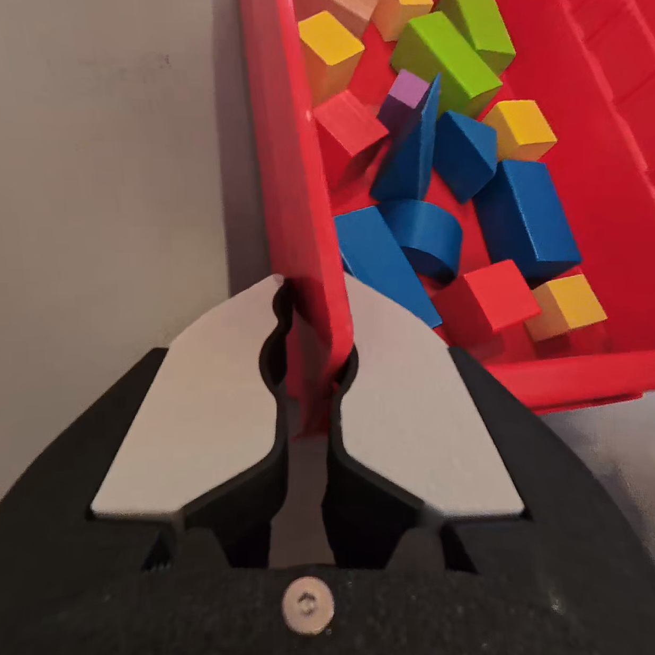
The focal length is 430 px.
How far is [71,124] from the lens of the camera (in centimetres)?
19.0

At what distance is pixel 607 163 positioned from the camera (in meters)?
0.235

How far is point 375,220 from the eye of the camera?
18.3 centimetres

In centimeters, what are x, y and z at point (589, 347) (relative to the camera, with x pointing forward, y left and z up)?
(23.1, -13.7, -1.0)

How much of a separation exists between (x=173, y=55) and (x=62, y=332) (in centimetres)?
15.9

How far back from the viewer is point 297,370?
0.137m

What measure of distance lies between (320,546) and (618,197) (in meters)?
0.230

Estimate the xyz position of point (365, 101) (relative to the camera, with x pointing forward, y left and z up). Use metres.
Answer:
(0.245, -0.021, 0.134)

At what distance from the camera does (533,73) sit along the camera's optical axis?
272 millimetres

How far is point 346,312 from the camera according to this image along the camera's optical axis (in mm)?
98

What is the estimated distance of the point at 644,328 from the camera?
0.729 feet

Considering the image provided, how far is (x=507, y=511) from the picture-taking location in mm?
65

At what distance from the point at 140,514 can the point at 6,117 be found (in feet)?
0.676

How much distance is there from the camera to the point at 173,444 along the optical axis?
0.073m

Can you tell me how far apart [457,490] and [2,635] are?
0.201ft

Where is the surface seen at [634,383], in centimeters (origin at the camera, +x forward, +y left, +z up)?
(16.1, -11.2, -2.0)
